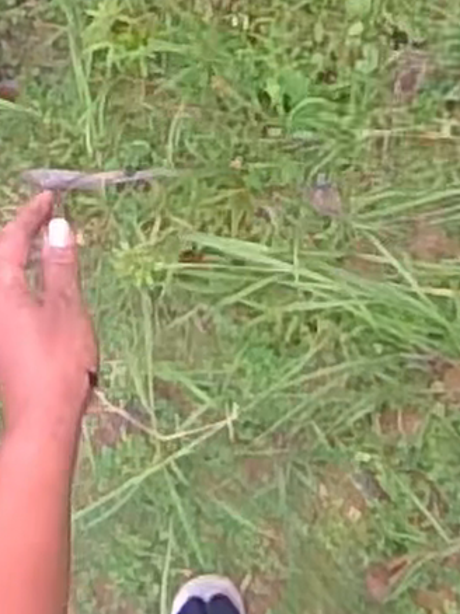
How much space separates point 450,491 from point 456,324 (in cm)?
18.8

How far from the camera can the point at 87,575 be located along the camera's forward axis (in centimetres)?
129.8

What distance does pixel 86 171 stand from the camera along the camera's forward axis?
1405 millimetres

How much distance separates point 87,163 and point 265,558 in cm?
57.1

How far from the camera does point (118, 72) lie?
139.9 centimetres

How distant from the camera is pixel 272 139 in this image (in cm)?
130.9

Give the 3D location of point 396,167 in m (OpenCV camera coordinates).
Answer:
(0.200, -0.169, 1.290)

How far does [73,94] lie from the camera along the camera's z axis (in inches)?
56.48

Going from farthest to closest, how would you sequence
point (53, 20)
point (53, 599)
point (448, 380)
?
point (53, 20) → point (448, 380) → point (53, 599)

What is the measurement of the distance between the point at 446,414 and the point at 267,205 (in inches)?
13.42

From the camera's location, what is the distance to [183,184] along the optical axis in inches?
53.34

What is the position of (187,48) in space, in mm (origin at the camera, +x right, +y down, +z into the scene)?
(-54, -326, 1320)

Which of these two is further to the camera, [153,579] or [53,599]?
[153,579]

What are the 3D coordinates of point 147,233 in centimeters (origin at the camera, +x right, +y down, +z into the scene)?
(-10.8, -9.7, 136.9)

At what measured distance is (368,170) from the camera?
129.0cm

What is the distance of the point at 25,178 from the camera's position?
1430 mm

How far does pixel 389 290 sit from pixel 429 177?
0.503 feet

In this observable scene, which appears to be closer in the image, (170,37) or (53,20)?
(170,37)

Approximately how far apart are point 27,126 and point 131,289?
0.308 m

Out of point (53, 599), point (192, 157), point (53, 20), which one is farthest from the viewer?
point (53, 20)

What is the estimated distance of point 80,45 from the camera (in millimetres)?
1425

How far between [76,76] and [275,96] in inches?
11.82

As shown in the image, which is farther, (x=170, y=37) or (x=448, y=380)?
(x=170, y=37)
